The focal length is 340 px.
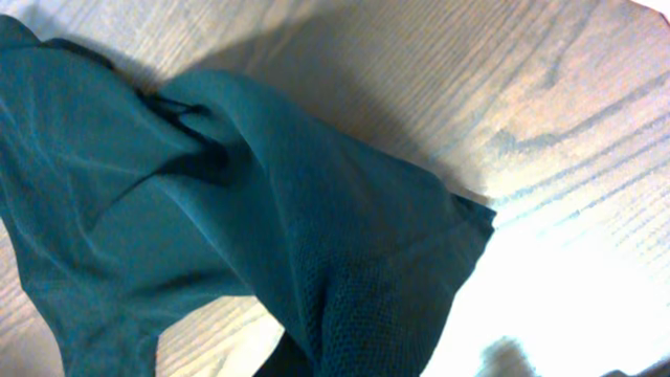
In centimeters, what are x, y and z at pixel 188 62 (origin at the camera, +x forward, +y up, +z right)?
(33.2, 12.2, -14.0)

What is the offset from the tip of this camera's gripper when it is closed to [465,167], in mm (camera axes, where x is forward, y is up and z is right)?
(172, 51, 105)

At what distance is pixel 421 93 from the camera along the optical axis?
27.2 centimetres

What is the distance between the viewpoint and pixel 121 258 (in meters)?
0.36

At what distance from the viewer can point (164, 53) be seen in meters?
0.34

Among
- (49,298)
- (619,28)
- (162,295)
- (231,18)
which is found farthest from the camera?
(49,298)

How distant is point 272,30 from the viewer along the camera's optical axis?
30.5cm

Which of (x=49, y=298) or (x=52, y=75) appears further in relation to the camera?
(x=49, y=298)

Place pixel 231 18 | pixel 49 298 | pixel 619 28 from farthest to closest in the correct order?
pixel 49 298 > pixel 231 18 > pixel 619 28

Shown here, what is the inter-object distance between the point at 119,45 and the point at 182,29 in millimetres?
80

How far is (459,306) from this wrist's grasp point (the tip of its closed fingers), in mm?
216

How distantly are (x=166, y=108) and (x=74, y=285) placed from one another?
232 millimetres

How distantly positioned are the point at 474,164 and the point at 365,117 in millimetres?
95

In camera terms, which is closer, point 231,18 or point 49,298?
point 231,18

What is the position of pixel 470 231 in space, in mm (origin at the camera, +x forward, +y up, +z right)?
(257, -34, 105)

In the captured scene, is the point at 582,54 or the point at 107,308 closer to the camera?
the point at 582,54

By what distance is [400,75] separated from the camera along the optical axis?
0.906 ft

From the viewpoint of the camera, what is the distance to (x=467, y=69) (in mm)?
262

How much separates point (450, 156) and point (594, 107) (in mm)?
103

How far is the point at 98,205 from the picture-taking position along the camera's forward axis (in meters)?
0.37

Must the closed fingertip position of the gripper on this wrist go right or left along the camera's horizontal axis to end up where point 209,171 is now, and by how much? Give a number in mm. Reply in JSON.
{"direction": "left", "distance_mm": 118}

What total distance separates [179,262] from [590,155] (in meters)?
0.37

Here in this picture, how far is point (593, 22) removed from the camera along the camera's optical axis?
0.24 m

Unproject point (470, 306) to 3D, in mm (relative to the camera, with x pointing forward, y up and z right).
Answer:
(271, -96, 111)

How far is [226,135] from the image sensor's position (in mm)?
321

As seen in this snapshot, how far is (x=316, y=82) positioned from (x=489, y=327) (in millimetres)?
247

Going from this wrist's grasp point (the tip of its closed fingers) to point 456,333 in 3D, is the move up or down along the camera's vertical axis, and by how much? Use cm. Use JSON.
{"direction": "down", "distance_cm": 8.5}
